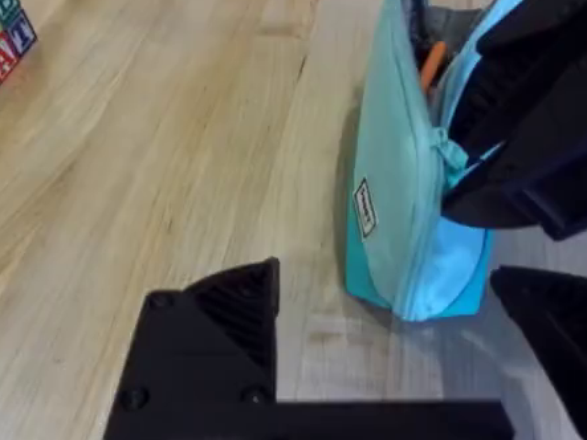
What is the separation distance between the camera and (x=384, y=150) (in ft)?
0.86

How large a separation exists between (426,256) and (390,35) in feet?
0.42

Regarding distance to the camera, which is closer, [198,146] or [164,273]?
[164,273]

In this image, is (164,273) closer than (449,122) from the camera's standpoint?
No

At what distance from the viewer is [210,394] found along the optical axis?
10.4cm

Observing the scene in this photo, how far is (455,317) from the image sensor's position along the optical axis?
28.1cm

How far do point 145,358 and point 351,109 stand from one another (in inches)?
11.48

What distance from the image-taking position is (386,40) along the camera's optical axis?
277 mm

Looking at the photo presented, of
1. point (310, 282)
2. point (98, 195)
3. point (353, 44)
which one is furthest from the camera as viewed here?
point (353, 44)

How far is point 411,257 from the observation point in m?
0.24

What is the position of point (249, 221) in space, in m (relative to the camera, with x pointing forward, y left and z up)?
(0.314, 0.029, -0.001)

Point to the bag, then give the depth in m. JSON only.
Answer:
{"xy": [403, 215], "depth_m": 0.241}

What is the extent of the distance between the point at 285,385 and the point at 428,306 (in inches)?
3.41

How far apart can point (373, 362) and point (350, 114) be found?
0.19m

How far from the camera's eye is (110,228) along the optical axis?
30.9cm

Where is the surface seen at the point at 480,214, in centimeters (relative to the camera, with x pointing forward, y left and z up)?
(19.4, -7.5, 0.2)

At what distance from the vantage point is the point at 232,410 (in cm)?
9.8

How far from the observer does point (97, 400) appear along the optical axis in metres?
0.25
